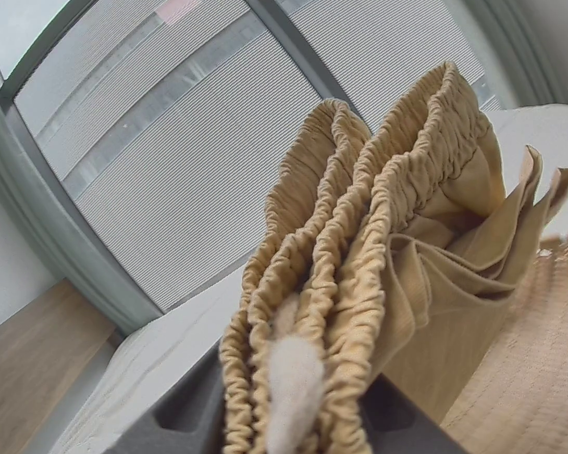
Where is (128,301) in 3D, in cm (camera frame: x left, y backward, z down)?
(80.1, -127.6, 40.1)

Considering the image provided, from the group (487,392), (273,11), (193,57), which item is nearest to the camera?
(487,392)

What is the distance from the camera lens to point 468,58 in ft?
3.105

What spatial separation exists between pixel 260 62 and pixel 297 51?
0.189 m

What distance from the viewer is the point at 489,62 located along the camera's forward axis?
34.83 inches

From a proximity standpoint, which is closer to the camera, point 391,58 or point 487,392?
point 487,392

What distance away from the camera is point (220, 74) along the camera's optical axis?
107.6 cm

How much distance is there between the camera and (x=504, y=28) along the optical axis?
781 mm

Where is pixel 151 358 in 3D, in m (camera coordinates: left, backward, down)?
(0.476, -0.884, 0.490)

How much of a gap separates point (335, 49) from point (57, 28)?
1443 mm

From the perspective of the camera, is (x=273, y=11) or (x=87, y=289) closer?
(x=273, y=11)

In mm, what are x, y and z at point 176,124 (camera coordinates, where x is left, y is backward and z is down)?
(497, -1134, -465)

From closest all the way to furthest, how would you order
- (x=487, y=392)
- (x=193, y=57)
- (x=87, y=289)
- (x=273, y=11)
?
1. (x=487, y=392)
2. (x=273, y=11)
3. (x=193, y=57)
4. (x=87, y=289)

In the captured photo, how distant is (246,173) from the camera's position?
119.3cm

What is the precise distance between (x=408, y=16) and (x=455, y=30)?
24.2cm

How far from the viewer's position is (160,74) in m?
1.061

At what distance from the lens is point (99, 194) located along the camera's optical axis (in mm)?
1224

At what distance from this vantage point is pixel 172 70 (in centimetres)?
106.1

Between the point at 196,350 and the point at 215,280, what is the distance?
1.871ft

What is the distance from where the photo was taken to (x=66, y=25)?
2.970 feet

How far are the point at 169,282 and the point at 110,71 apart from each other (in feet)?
3.628

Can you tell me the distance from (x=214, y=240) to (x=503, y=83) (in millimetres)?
1535

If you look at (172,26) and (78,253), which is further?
(78,253)
